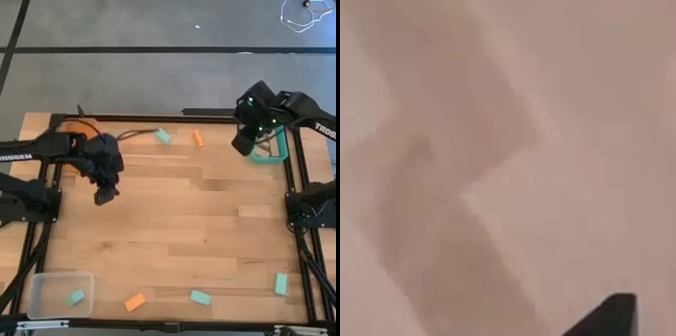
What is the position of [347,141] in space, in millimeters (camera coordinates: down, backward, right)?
(-11, -335, -72)

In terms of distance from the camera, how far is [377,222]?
1.069 ft

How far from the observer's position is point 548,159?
30.7cm

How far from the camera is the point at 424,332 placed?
1.028ft

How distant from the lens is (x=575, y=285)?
0.296 meters

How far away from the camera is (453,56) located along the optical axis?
1.067ft

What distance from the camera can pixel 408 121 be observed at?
0.327m

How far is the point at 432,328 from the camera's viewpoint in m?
0.312

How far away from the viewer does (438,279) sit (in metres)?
0.314

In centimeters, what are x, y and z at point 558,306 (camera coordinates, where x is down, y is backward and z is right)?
(6.3, -29.7, 2.3)

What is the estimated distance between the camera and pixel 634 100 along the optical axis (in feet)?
0.980

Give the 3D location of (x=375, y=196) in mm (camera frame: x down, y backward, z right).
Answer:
(14, -327, -59)
